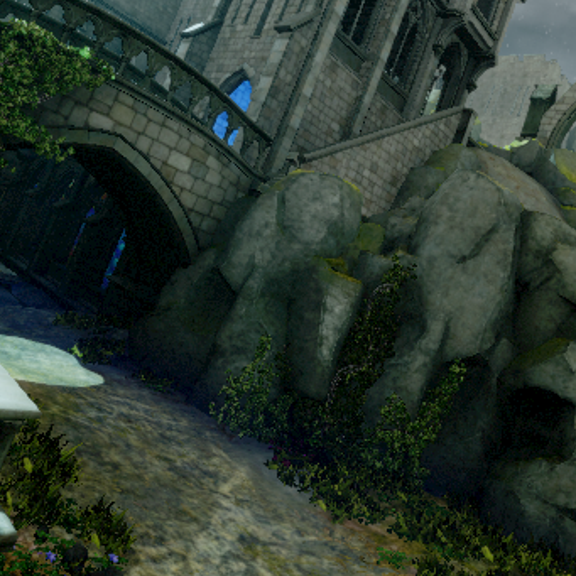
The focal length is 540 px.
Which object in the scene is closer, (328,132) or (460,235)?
(460,235)

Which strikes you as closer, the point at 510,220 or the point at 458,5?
the point at 510,220

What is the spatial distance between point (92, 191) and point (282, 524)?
671 inches

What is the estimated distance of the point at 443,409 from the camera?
13.6 m

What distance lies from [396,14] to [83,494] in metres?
20.6

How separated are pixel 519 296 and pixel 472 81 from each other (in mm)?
17264

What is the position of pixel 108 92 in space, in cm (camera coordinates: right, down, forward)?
(-405, -454, 1240)

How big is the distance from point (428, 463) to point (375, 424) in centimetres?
153

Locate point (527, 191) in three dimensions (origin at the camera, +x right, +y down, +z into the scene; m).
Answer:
(10.10, -4.06, 21.37)

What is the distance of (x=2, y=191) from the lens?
2752cm

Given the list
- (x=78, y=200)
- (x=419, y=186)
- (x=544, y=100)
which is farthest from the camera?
(x=544, y=100)

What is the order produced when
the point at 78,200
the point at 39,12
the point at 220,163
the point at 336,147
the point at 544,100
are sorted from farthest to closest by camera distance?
1. the point at 544,100
2. the point at 78,200
3. the point at 336,147
4. the point at 220,163
5. the point at 39,12

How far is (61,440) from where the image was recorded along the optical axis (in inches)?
372

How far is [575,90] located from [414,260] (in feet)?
68.2

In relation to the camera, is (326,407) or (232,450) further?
(326,407)

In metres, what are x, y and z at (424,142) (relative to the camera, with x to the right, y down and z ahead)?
(5.78, -6.15, 21.61)

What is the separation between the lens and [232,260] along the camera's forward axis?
14.5 metres

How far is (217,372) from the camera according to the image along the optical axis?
1415cm

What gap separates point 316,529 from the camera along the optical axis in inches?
411

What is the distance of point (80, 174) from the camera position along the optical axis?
2302 cm

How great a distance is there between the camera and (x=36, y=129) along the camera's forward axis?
1120 cm

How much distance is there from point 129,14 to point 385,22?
62.4 feet

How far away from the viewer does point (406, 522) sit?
11176 mm
